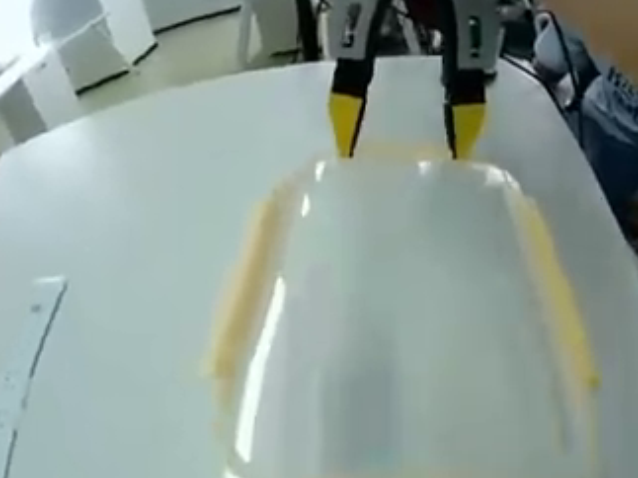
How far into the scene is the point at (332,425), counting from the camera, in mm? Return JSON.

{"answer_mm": 193}

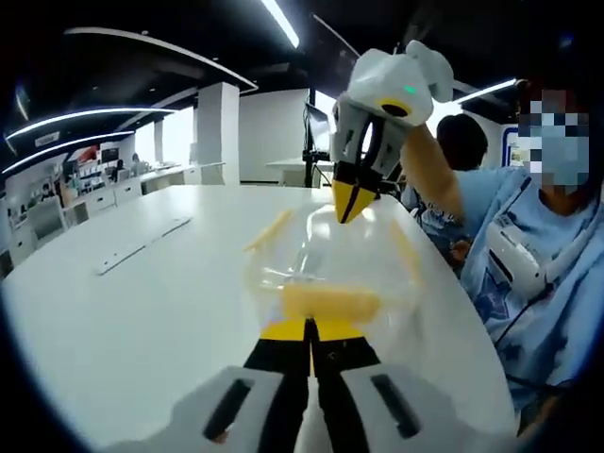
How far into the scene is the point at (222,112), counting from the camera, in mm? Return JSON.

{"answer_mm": 3470}

